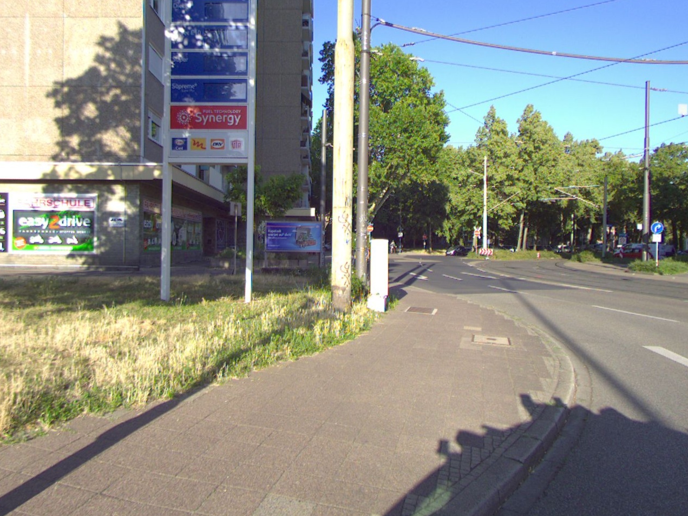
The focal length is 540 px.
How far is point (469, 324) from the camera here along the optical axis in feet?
30.9

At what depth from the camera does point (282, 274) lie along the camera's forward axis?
16552 millimetres

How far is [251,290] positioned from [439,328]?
456 cm

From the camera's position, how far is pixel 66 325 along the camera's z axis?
20.9ft

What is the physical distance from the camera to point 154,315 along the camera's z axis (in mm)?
7945

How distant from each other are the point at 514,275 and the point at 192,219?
17.7 meters

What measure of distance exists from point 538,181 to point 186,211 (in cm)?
4552

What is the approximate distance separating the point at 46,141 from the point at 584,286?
21.2 m

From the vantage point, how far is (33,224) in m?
21.4

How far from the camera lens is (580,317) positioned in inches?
449

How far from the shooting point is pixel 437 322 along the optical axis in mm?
9283

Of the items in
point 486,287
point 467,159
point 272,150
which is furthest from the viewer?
point 467,159

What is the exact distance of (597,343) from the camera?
27.8ft

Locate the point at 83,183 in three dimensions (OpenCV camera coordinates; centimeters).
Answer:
(-1073, -295, 2131)

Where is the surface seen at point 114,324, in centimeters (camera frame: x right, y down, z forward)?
(-296, 82, 674)

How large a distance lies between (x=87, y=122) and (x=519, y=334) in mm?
19362

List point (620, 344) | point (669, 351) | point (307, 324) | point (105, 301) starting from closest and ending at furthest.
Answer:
point (307, 324) < point (669, 351) < point (620, 344) < point (105, 301)

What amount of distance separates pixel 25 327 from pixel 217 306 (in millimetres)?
3054

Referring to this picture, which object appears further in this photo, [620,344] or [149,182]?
[149,182]

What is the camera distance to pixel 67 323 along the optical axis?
6.91 meters

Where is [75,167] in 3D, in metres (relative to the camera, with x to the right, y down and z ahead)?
(-10.82, -3.49, 20.87)

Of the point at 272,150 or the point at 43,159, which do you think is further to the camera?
the point at 272,150

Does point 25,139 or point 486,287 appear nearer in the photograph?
point 486,287
